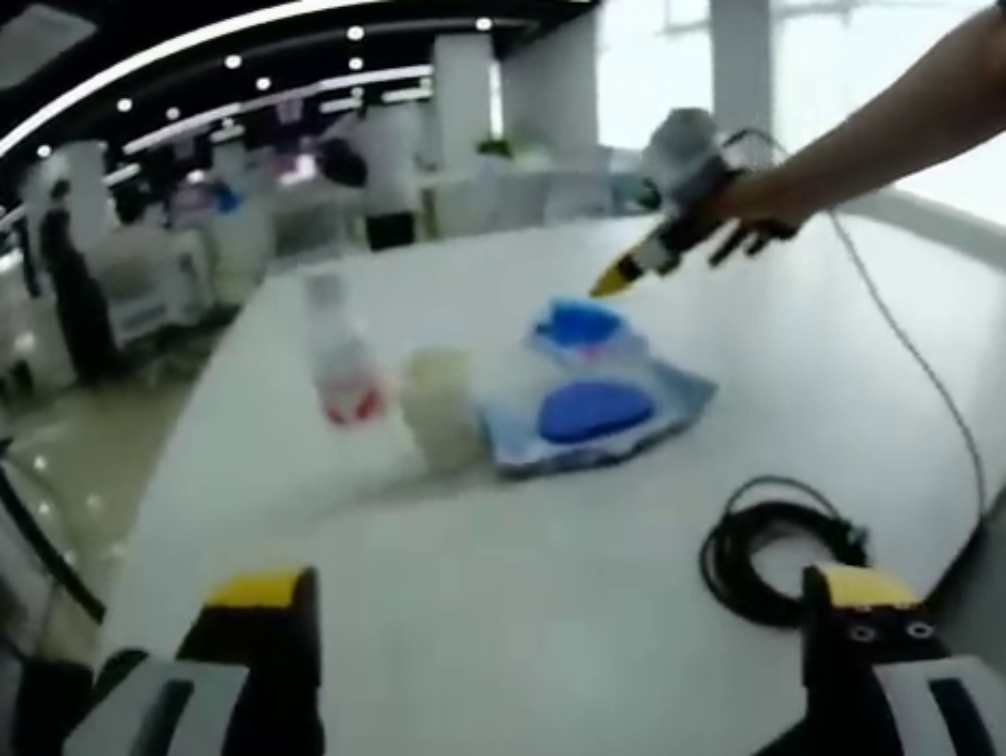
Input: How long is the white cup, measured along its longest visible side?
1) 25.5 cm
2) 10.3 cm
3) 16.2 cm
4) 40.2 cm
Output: 2) 10.3 cm
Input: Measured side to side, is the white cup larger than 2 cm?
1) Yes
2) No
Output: 1) Yes
